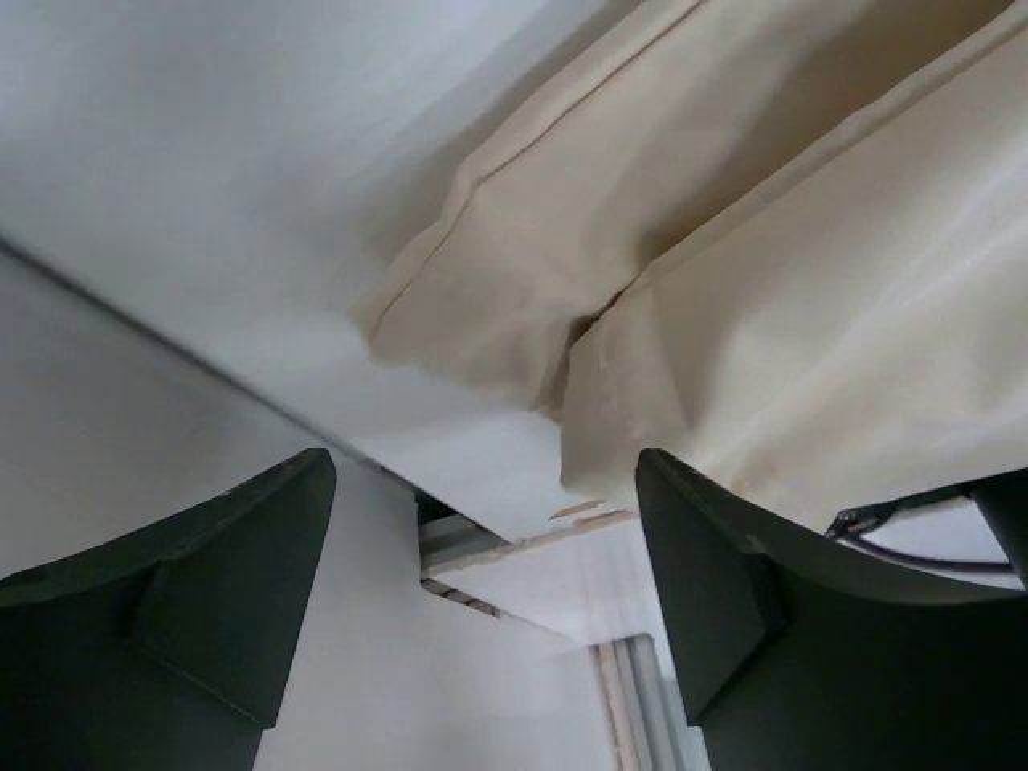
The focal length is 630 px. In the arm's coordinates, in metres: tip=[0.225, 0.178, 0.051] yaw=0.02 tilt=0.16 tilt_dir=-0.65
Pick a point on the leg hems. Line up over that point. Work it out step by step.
Leg hems: at (482, 297)
Where the gripper would land: (466, 342)
Gap right in the image ≈ 0.005 m
Gap up in the image ≈ 0.014 m
Image right, in the arm's axes = (cos(yaw), sin(yaw)) = (cos(0.02), sin(0.02)) = (1.000, 0.020)
Image up, in the arm's axes = (-sin(yaw), cos(yaw)) = (-0.020, 1.000)
Move = gap right × image right + gap up × image up = 0.005 × (1.000, 0.020) + 0.014 × (-0.020, 1.000) = (0.005, 0.014) m
Goal = tip + move = (0.225, 0.178) + (0.005, 0.014) = (0.230, 0.192) m
Distance to move = √(0.005² + 0.014²) = 0.015 m
Lined up already (within 0.02 m)? 0.015 < 0.02, so yes
